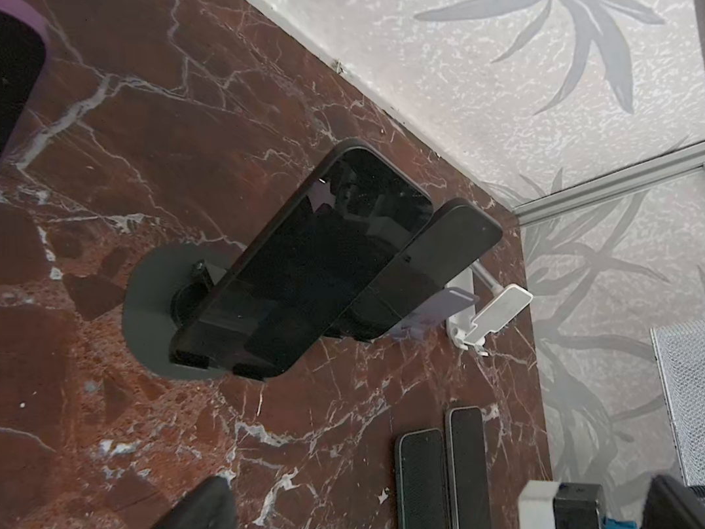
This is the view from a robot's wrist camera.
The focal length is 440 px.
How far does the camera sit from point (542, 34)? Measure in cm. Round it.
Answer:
Its depth is about 47 cm.
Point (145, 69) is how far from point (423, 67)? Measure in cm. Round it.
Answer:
approx 31 cm
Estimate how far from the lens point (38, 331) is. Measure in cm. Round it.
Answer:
26 cm.
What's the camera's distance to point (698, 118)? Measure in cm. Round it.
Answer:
Estimated at 57 cm.
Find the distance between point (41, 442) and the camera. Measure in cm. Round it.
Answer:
I'd estimate 25 cm.
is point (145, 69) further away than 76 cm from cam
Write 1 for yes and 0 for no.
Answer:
0
